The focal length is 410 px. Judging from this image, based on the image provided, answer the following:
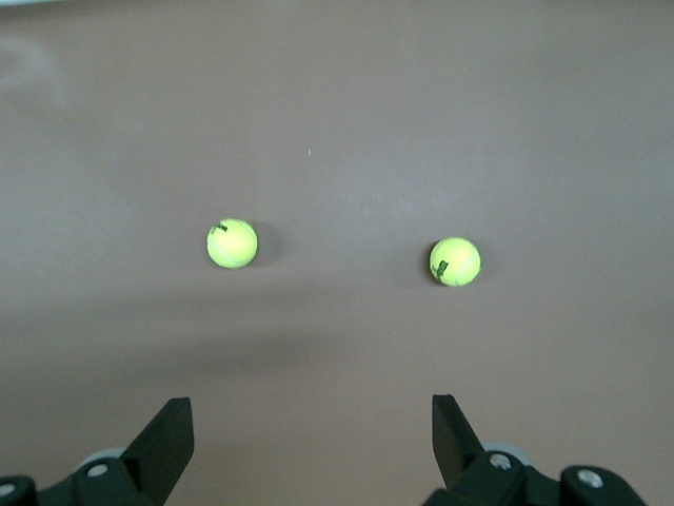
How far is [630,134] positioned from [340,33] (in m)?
0.45

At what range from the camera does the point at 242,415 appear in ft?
2.00

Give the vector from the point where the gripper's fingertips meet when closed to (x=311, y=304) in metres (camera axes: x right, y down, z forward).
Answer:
(-0.031, 0.013, 0.440)

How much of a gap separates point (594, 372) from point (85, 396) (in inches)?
30.24

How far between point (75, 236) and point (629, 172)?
0.82m

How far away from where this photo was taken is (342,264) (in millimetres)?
601

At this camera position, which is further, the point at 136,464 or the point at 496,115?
the point at 496,115

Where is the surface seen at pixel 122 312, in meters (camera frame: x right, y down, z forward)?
(-0.322, 0.086, 0.601)

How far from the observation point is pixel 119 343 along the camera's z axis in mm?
603

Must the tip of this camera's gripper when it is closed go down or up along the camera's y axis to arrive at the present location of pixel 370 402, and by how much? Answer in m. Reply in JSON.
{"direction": "down", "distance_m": 0.162}

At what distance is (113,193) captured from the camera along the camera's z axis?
23.31 inches

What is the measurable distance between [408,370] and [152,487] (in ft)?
1.73

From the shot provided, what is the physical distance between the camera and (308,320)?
1.983ft

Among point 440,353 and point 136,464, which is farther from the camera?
point 440,353

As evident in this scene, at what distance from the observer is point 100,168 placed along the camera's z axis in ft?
1.94

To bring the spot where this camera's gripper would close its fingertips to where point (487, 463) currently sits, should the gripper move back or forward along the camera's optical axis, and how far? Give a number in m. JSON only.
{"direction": "back", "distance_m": 0.060}

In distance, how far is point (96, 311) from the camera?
60.0 centimetres

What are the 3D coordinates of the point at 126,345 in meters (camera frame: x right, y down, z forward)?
(-0.317, 0.135, 0.603)

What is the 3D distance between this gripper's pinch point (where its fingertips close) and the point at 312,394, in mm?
471

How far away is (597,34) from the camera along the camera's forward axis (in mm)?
587

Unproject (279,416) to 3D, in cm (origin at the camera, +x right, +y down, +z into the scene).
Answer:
(-9.0, 24.3, 61.0)

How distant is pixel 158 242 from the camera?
0.60 m

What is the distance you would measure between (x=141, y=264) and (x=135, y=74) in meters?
0.28

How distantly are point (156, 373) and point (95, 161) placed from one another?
0.32m
